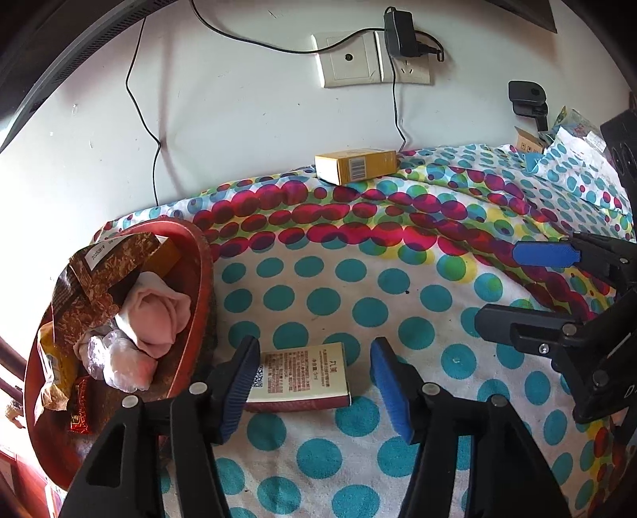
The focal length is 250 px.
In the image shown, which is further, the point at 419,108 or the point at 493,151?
the point at 493,151

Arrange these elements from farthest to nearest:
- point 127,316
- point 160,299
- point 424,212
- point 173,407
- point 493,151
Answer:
point 493,151 > point 424,212 > point 160,299 > point 127,316 > point 173,407

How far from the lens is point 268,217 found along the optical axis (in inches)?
10.45

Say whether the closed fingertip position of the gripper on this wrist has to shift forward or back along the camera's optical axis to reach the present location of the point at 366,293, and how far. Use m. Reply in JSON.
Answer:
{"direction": "forward", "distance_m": 0.045}

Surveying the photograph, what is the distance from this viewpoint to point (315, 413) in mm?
125

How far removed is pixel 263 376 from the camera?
0.374ft

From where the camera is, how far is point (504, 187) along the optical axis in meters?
0.23

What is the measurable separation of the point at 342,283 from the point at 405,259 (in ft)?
0.19

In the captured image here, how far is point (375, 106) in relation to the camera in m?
0.29

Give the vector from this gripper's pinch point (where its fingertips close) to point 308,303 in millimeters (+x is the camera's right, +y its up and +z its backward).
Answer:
(-4, 14, -49)

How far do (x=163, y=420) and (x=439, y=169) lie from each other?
0.34 meters

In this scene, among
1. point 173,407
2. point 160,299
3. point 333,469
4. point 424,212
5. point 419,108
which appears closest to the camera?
point 173,407

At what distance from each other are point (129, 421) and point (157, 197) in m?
0.38

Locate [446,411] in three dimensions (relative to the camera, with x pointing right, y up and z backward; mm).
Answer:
(43, -44, -62)

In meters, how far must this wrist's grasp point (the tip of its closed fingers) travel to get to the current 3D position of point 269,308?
0.06

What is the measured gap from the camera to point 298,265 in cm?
20.7

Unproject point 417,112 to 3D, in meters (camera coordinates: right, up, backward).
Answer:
(0.163, 0.256, -0.299)

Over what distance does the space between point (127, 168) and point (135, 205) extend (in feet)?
0.22

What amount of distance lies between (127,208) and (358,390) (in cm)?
43.3

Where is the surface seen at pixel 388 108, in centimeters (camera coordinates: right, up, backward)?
(11.2, 24.9, -29.4)

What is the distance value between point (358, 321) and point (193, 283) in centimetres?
15.6

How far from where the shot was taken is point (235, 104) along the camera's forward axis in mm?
259

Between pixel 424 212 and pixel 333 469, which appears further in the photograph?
pixel 424 212

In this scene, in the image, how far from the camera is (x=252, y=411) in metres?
0.13

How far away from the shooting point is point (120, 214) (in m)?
0.32

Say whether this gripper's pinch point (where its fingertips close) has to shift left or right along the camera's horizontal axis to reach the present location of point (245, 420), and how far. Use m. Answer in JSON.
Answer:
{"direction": "left", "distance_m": 0.042}

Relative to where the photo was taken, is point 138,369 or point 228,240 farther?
point 228,240
